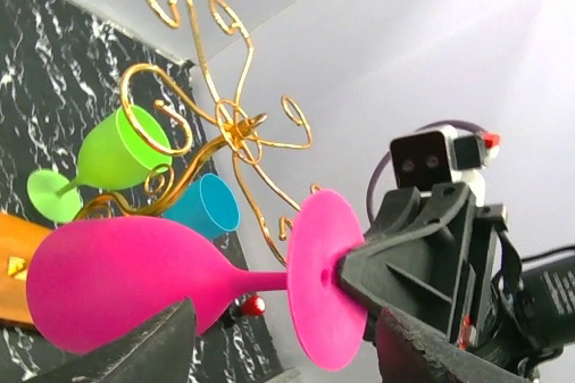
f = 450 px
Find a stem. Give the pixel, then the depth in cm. (x=256, y=281), 20 centimeters
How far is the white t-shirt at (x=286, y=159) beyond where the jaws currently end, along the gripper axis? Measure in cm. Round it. not visible
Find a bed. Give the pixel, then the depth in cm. bed not visible
